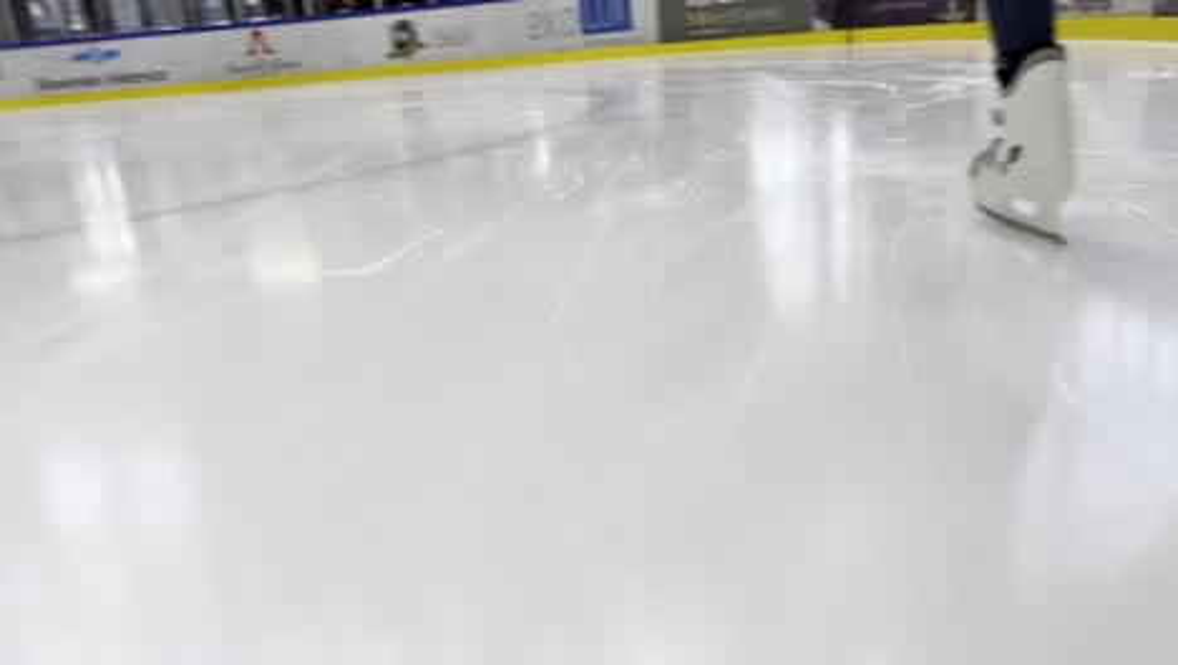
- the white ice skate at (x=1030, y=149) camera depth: 67.4 in
